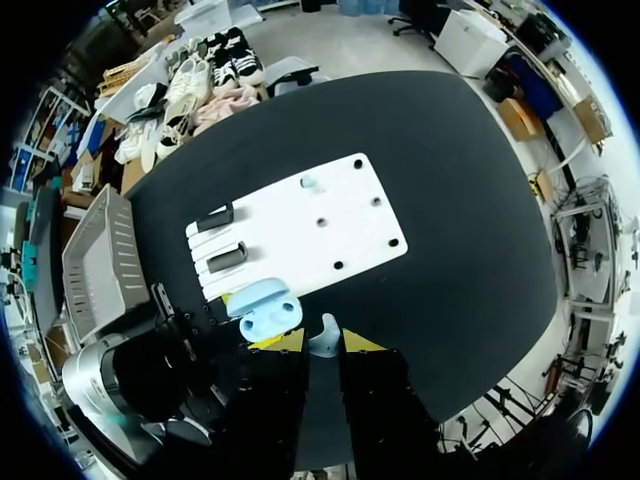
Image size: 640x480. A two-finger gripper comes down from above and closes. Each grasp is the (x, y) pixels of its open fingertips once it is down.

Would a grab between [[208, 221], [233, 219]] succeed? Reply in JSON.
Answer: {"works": false, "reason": "too_narrow"}

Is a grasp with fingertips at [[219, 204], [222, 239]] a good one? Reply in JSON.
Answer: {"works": true}

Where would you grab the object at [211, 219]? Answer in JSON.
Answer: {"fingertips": [[217, 207], [224, 233]]}

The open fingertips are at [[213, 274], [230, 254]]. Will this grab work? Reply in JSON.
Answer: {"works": false, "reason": "finger_hits_object"}

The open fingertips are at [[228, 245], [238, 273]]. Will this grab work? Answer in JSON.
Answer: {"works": true}

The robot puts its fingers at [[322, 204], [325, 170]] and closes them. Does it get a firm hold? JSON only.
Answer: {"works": false, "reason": "slips"}

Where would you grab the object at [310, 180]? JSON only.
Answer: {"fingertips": [[296, 189], [323, 183]]}

